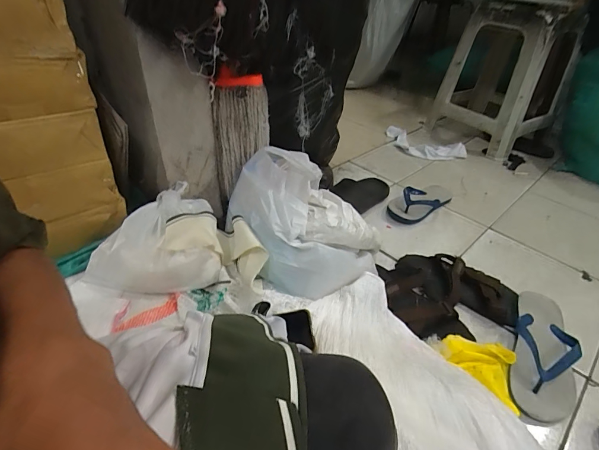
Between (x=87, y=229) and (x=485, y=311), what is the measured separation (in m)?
0.772

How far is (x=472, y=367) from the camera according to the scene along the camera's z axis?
0.585 meters

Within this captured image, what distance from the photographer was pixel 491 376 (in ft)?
1.859

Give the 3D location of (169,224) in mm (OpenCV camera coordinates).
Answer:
(-226, -1, 600)

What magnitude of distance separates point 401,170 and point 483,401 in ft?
2.569

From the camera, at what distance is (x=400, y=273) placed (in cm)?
72.8

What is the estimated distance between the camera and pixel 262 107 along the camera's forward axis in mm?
686

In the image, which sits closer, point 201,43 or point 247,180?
point 201,43

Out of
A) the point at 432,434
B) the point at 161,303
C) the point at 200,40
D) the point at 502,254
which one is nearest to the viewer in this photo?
the point at 432,434

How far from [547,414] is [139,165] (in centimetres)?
86.2

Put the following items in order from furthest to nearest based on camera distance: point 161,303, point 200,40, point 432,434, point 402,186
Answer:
point 402,186 > point 161,303 > point 200,40 > point 432,434

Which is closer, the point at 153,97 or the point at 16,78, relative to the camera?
the point at 16,78

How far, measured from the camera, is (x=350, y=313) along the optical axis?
567 mm

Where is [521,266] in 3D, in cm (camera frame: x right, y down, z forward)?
(52.1, 9.7, 81.3)

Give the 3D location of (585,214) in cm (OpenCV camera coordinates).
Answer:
(79.6, -2.9, 96.1)

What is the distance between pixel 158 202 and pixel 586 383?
2.657ft

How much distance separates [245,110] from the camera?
67.8 cm

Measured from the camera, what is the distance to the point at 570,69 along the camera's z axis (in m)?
1.203

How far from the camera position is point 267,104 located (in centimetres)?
69.5

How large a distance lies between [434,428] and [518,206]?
76.9cm

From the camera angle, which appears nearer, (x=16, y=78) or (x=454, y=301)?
(x=16, y=78)

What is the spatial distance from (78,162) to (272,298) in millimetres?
389

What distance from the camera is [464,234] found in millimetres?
890
